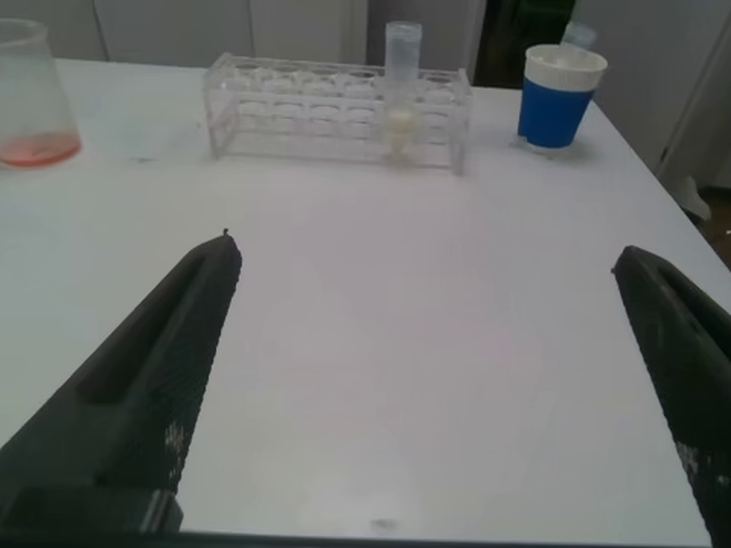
Operator: Has the spot at pixel [507, 268] got more than 0.5 metres of space between it and the camera?
a: Yes b: No
Robot: b: No
Operator: does the spot at pixel [419, 124] sit further than 0.35 metres away from the lens
a: No b: Yes
Robot: b: Yes
Operator: Say the depth of the spot at pixel [561, 201].
a: 0.435 metres b: 0.908 metres
Robot: a: 0.435 metres
